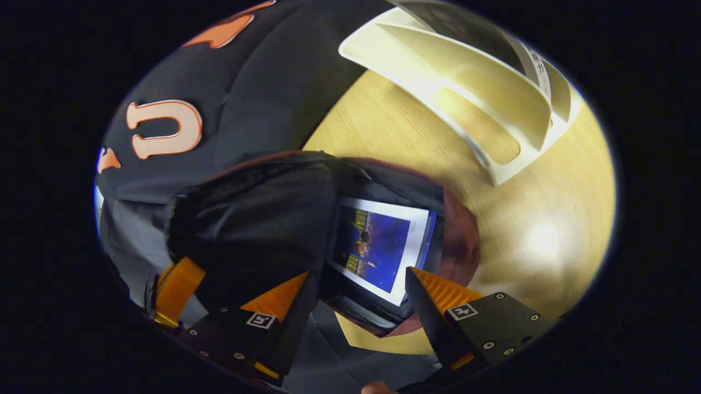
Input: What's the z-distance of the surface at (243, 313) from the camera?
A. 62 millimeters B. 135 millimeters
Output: A
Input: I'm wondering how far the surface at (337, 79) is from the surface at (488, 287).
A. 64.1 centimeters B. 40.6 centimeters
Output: A
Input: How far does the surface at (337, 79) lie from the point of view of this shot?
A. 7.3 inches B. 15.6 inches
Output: B
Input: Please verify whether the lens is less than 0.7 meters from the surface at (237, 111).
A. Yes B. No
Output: A
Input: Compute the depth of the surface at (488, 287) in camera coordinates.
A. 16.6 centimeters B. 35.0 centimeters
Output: A
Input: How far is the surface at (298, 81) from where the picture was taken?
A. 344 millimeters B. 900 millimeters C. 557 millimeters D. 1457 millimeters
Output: A
